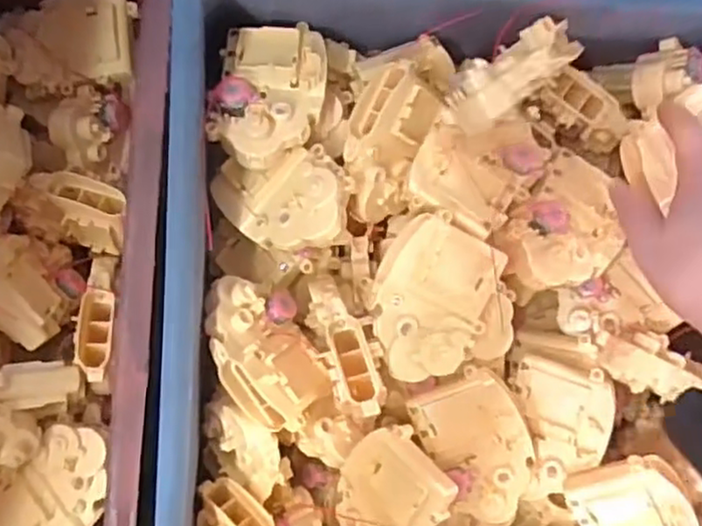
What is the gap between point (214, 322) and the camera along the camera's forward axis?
423mm

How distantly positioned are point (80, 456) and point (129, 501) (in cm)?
8.7

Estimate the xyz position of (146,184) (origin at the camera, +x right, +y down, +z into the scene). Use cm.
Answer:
(-11.5, -4.4, 38.4)

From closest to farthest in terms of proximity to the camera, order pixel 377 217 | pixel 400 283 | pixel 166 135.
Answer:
1. pixel 166 135
2. pixel 400 283
3. pixel 377 217

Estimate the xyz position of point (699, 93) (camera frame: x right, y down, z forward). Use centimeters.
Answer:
(22.3, -10.9, 46.6)

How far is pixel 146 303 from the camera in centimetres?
38.5

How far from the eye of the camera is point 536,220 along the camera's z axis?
46.4 cm

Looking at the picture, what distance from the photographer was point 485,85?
0.416m

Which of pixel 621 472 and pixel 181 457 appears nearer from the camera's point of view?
pixel 181 457

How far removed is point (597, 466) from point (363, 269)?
202 mm

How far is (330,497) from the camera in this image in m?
0.496

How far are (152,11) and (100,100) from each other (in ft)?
0.424

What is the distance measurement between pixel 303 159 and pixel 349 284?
0.304 ft

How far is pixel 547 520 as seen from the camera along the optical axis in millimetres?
506

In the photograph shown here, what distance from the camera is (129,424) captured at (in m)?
0.382

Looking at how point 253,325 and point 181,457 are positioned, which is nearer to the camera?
point 181,457

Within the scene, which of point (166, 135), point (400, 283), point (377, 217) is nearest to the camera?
point (166, 135)

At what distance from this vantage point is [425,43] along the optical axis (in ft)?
1.538

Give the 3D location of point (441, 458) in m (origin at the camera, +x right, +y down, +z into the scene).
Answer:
(0.060, 0.132, 0.477)

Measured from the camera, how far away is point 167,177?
38.7cm

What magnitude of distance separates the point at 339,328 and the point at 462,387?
0.095 m

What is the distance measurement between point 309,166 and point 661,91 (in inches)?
9.50
